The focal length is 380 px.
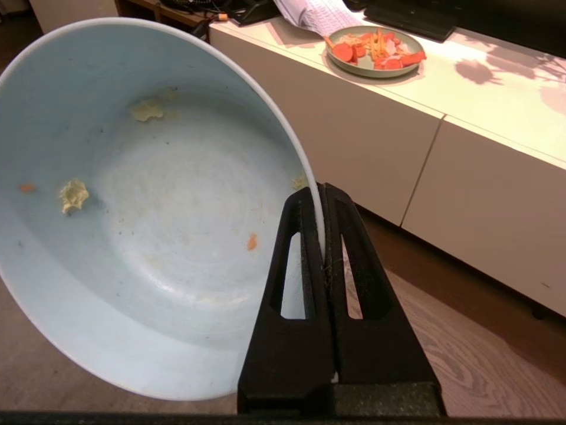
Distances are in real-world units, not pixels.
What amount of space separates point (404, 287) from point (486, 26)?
0.62 metres

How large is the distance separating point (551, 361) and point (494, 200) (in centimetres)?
40.2

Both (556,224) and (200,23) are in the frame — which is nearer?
(556,224)

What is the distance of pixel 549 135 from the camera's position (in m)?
0.62

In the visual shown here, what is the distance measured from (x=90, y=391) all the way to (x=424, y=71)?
90.0 cm

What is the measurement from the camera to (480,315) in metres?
0.86

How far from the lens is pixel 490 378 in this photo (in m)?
0.77

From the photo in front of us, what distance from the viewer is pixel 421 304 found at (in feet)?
2.86

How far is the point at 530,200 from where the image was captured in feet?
2.08

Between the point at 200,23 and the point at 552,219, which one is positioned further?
the point at 200,23

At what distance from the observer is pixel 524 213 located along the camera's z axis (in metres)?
0.66

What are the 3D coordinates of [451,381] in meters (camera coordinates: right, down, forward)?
(0.340, 0.340, 0.761)

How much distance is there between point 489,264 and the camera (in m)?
0.77

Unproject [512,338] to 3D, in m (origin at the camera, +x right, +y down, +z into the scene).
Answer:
(0.501, 0.276, 0.824)

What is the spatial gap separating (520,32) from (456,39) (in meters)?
0.14

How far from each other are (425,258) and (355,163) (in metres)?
0.32

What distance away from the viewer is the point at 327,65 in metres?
0.77

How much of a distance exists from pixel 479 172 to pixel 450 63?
0.850 ft

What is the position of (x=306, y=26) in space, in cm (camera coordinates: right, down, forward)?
(4.9, -38.7, 79.5)

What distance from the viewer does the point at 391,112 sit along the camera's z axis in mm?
707
